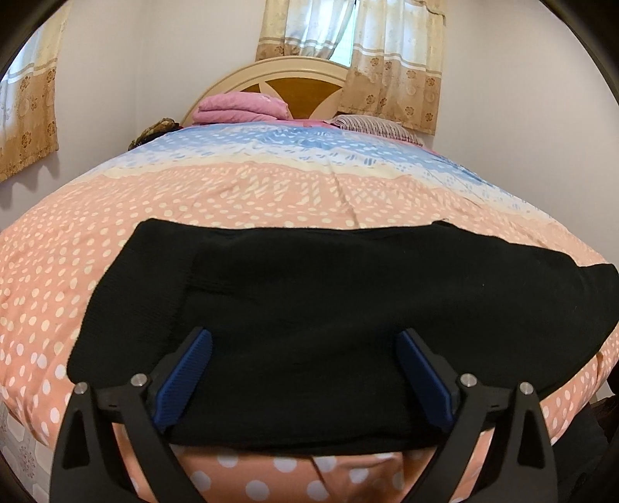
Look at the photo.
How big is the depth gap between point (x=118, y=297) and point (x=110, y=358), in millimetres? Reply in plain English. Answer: It's 23 millimeters farther away.
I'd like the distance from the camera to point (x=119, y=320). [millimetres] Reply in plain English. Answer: Around 93 millimeters.
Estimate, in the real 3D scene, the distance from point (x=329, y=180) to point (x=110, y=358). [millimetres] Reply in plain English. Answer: Best guess: 347 millimeters.
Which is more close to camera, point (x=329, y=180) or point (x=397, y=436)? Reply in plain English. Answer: Point (x=397, y=436), it seems.
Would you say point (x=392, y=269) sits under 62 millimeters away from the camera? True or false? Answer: False
